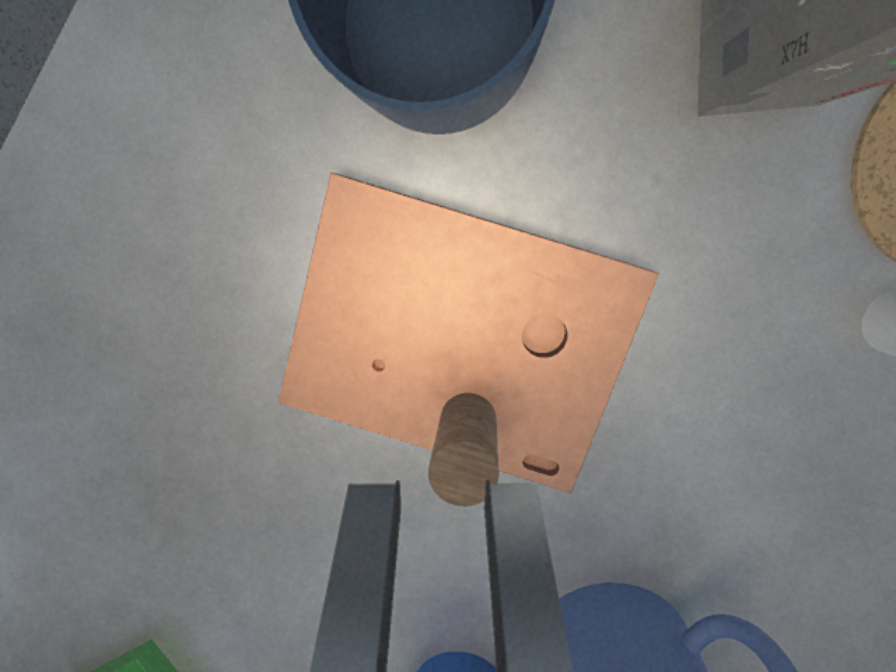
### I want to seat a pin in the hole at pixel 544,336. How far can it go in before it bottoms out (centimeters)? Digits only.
1

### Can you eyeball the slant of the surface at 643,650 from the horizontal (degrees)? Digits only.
90

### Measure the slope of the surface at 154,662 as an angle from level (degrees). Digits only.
90

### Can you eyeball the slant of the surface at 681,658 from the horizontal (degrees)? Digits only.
90

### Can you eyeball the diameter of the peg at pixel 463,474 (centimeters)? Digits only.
3

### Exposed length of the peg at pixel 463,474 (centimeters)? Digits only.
5

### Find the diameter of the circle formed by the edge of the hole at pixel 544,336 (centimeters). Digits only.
2

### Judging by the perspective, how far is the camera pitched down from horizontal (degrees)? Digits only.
76

